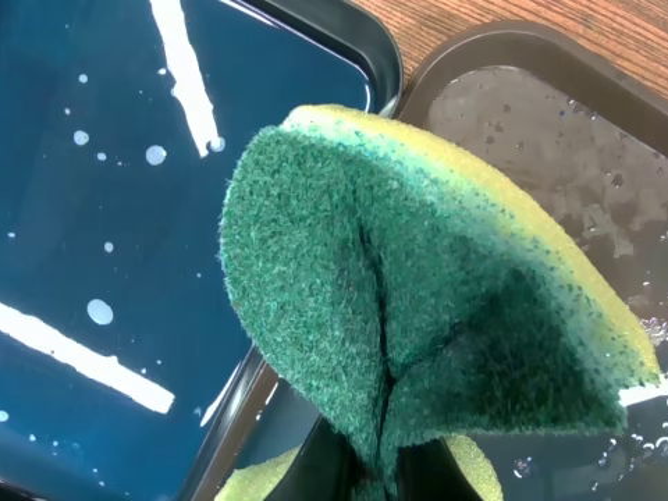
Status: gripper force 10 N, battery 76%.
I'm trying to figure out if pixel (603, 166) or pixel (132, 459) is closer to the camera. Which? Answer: pixel (603, 166)
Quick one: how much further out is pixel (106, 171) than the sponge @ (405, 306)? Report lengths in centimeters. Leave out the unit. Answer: 13.9
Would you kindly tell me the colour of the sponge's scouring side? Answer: Green
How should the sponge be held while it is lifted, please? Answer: Pinch it firmly but gently
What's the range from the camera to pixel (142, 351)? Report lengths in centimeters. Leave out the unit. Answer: 22.0
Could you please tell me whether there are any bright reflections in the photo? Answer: Yes, bright white streaks
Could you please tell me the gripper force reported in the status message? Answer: 10 N
